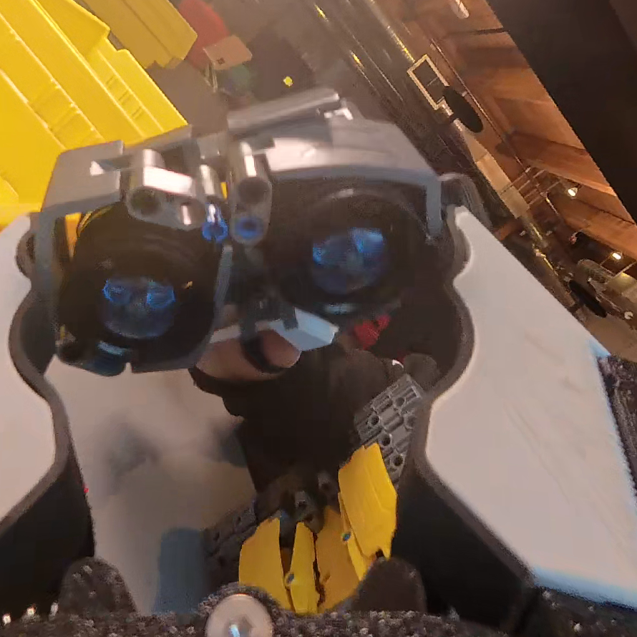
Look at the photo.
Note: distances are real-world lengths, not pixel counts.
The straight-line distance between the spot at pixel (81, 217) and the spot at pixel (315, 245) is 46 millimetres.
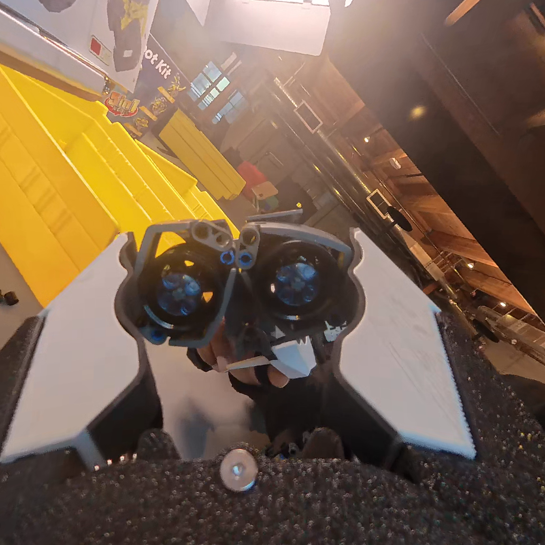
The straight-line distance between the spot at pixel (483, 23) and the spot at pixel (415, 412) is 4153 millimetres.
